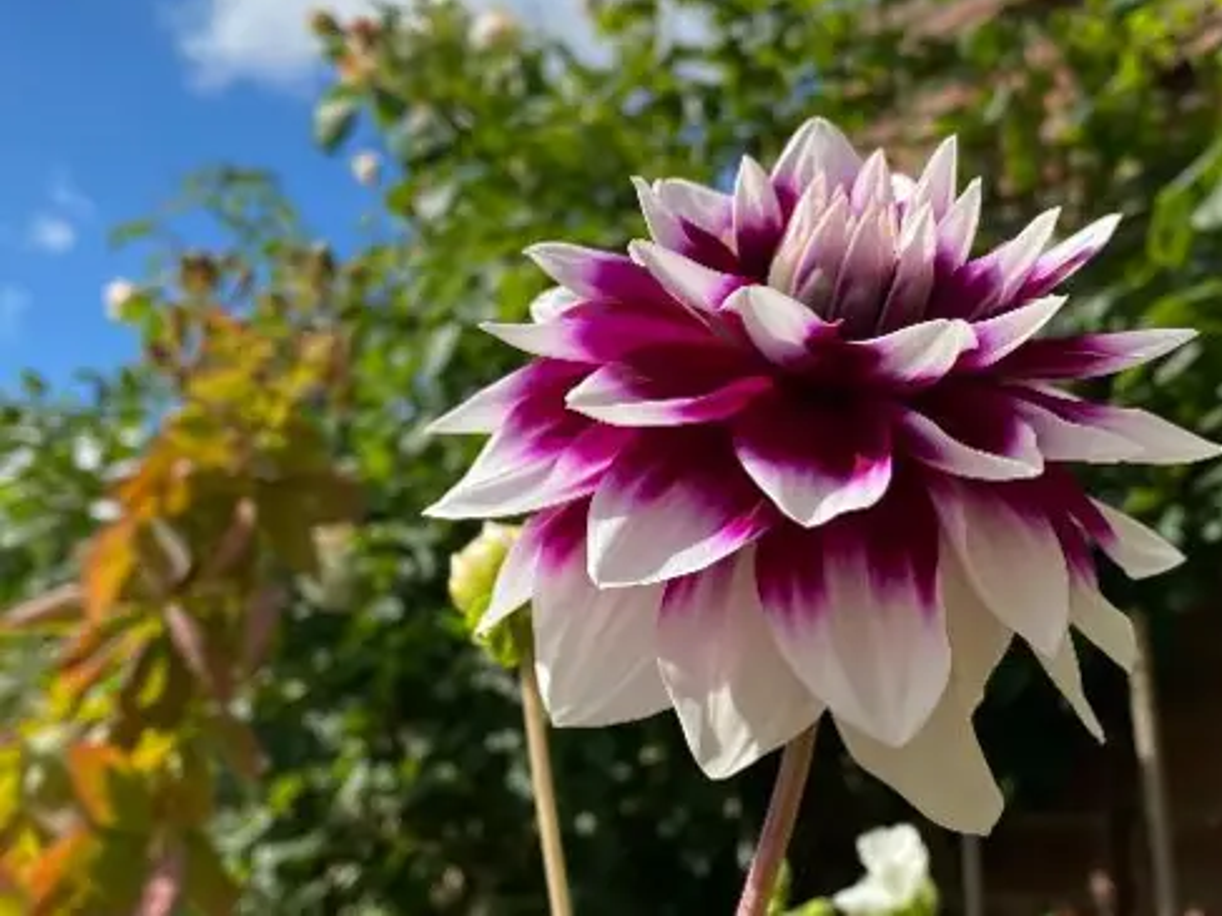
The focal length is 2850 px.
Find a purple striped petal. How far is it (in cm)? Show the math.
Pixel: (864, 613)
Endpoints: (841, 520), (894, 746)
Span in pixels = √((894 − 841)² + (746 − 520)²) = 232 px
Real span ≈ 4.1 cm
Distance from the camera = focal length × real span / span in pixels = 2850 × 4.1 / 232 = 50.4 cm
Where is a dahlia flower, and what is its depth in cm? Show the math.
Pixel: (814, 468)
Endpoints: (437, 430), (1213, 452)
Span in pixels = √((1213 − 437)² + (452 − 430)²) = 776 px
Real span ≈ 14.3 cm
Distance from the camera = focal length × real span / span in pixels = 2850 × 14.3 / 776 = 52.5 cm
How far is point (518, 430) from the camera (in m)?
0.54
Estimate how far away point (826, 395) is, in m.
0.54
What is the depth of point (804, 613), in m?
0.50
